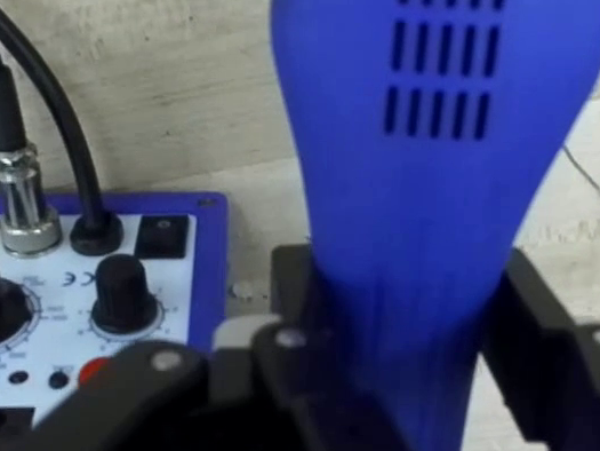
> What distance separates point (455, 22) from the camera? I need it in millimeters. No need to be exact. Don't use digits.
One hundred twenty-three millimetres.
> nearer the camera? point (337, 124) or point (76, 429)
Point (76, 429).
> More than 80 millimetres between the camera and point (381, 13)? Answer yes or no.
Yes.
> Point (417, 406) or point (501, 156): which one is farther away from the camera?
Point (417, 406).
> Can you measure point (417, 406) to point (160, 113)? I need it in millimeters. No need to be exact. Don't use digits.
One hundred forty millimetres.
